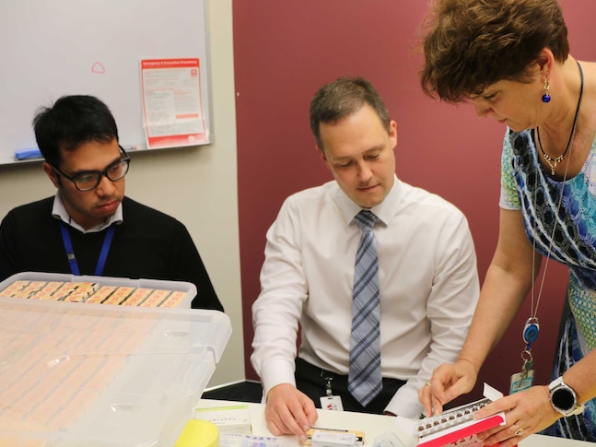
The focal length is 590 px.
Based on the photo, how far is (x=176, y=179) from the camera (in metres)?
2.35

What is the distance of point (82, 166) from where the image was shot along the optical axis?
1.60 m

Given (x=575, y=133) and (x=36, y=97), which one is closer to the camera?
(x=575, y=133)

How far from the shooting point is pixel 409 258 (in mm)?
1709

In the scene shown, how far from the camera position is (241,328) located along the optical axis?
2.65 meters

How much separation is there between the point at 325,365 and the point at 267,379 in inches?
13.7

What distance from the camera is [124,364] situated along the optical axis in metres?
0.88

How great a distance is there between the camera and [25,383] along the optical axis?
844 mm

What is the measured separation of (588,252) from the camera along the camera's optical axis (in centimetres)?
112

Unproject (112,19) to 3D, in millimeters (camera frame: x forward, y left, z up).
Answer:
(2027, 630, 694)

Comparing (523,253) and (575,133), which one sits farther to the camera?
(523,253)

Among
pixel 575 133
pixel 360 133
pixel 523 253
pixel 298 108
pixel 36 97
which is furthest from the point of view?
pixel 298 108

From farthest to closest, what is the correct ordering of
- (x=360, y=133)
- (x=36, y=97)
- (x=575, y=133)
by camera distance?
(x=36, y=97) > (x=360, y=133) > (x=575, y=133)

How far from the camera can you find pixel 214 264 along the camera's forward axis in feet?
8.31

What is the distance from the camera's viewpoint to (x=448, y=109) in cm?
200

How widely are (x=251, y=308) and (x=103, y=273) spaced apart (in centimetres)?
100

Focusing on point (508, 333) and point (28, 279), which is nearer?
point (28, 279)

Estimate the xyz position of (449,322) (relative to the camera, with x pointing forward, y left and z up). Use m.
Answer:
(1.66, -0.43, -0.28)

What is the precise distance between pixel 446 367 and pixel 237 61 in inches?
63.4

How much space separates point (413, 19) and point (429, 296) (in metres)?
0.98

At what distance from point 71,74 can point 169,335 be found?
4.31 ft

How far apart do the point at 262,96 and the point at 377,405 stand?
1.31 meters

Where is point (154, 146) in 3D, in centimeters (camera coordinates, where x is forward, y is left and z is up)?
(219, 53, 29)
